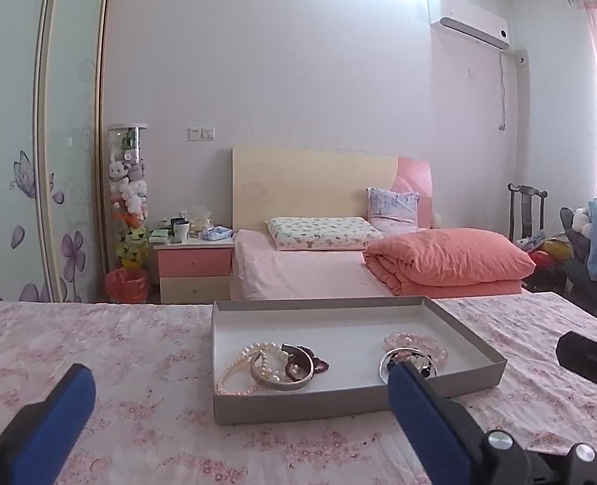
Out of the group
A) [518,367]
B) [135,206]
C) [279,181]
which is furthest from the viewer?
[279,181]

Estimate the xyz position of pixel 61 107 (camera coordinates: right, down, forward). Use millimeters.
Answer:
(-1133, -702, 1386)

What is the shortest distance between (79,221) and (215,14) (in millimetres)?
1640

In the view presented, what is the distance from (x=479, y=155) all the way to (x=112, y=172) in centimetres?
284.6

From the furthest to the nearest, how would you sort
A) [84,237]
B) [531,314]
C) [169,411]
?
[84,237], [531,314], [169,411]

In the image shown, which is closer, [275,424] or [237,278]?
[275,424]

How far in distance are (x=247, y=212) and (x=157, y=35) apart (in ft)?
4.540

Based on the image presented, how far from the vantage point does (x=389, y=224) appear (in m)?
2.335

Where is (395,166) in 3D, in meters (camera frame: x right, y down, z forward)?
(0.712, -0.549, 2.493)

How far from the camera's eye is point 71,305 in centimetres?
47.5

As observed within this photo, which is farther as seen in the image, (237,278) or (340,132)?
(340,132)

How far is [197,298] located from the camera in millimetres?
2050

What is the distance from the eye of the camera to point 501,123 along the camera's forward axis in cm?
275.8

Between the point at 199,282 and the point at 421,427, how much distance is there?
6.731ft

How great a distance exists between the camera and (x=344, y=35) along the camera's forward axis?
89.47 inches

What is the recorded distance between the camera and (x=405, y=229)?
7.539 feet

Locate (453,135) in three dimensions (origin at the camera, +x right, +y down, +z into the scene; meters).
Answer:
(1.291, -0.885, 2.647)

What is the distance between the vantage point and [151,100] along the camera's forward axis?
6.765 feet

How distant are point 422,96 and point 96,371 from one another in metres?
2.811

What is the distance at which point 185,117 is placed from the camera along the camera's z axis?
7.039 feet

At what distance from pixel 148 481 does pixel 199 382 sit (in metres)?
0.140

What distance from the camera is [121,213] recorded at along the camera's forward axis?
78.32 inches
